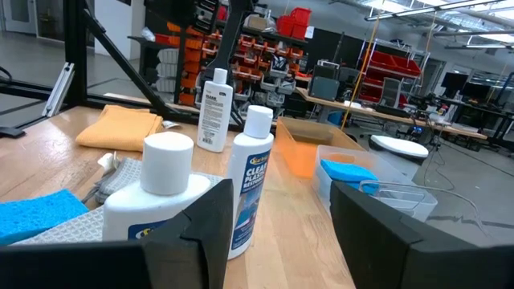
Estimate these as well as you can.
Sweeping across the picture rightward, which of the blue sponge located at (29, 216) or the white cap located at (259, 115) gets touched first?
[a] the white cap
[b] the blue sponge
b
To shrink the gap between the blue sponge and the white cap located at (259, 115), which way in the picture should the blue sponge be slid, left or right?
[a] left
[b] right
b
